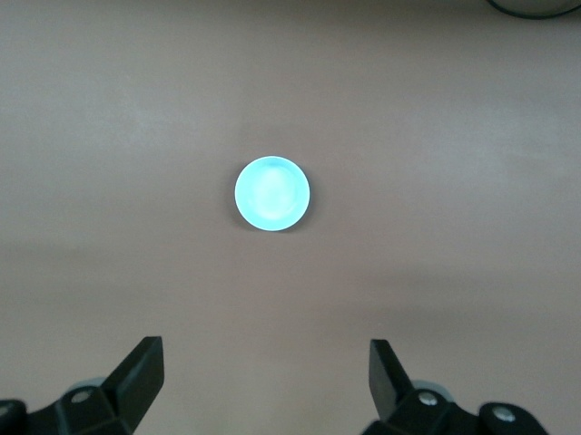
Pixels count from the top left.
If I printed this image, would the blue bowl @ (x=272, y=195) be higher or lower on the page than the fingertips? Higher.
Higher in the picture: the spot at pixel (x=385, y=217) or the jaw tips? The spot at pixel (x=385, y=217).
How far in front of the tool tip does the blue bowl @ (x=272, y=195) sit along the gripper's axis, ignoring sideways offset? 17.3 inches.
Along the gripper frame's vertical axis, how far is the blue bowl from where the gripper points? 1.9 inches up.
